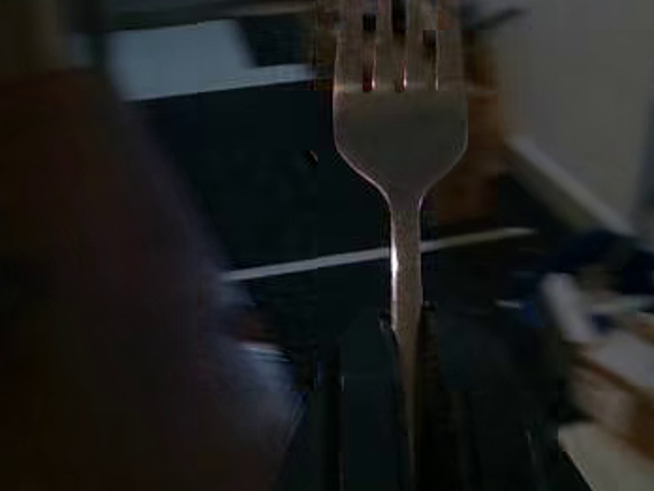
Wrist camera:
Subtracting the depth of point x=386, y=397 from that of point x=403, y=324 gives 2 centimeters.
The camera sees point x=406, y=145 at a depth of 13 centimeters.
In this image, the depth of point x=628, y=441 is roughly 114 centimeters.
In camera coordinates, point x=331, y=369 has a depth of 9 centimeters.
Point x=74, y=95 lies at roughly 84 centimeters from the camera.
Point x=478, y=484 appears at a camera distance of 7 centimeters.
